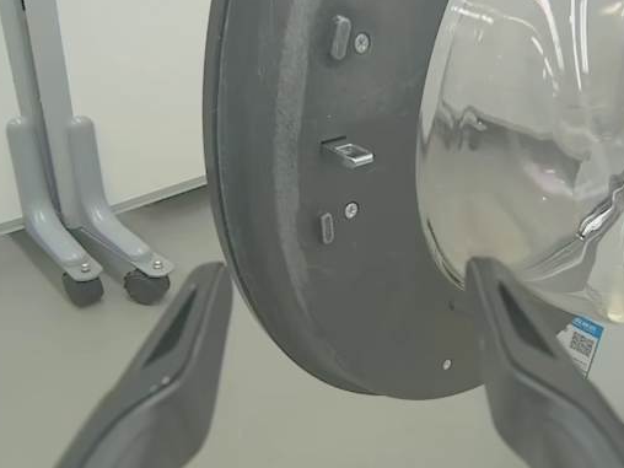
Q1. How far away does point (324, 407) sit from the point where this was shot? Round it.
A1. around 25 inches

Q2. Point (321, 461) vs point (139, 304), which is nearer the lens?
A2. point (321, 461)

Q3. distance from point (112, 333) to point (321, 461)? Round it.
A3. around 10 inches

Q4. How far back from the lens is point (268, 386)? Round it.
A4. around 25 inches

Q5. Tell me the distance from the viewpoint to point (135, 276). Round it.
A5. around 27 inches

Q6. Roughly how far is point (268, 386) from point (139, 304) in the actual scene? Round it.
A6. around 7 inches

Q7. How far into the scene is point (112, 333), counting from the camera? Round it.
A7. around 26 inches

